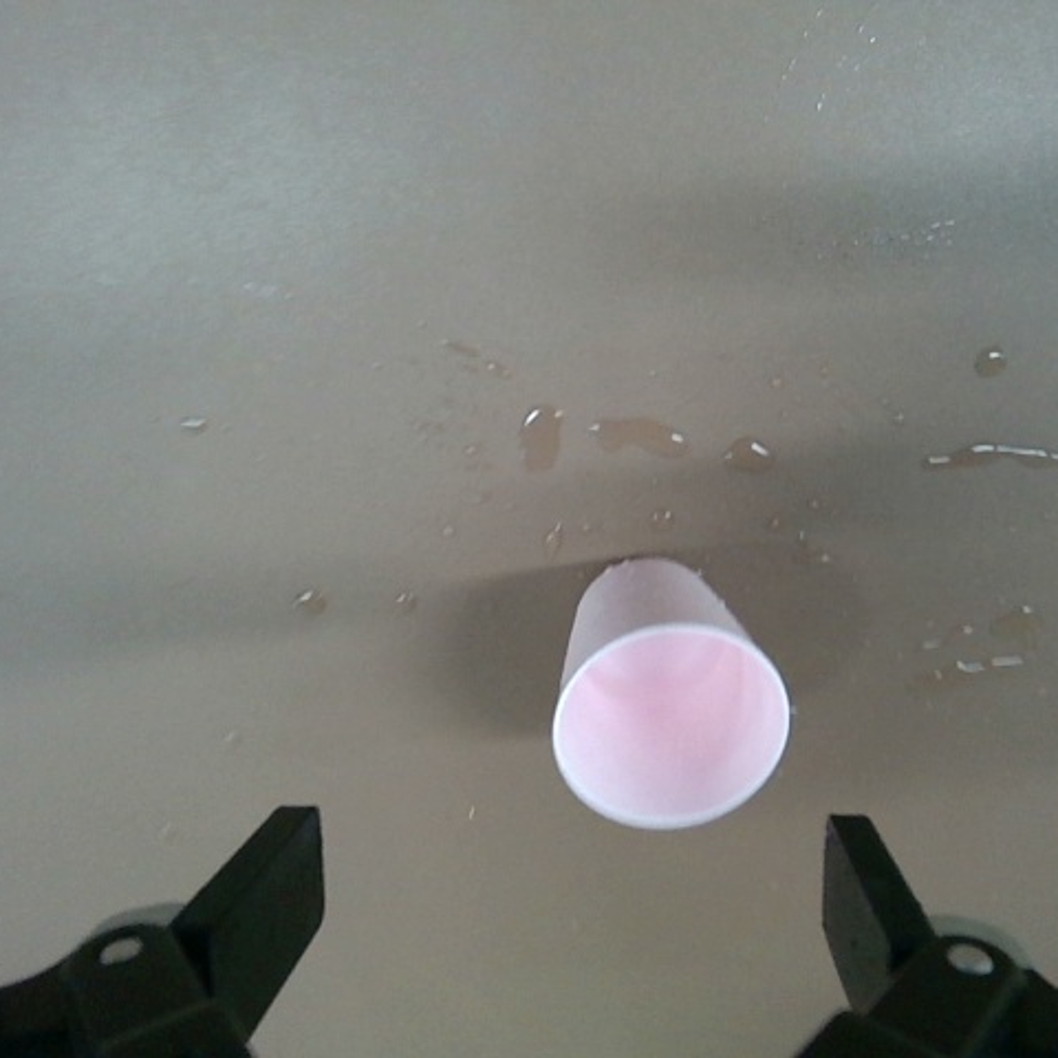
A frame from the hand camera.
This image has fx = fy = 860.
(1) How wide is the pink cup @ (644, 765), so I know how far to open the claw? No need to be exact.
Solution: 8 cm.
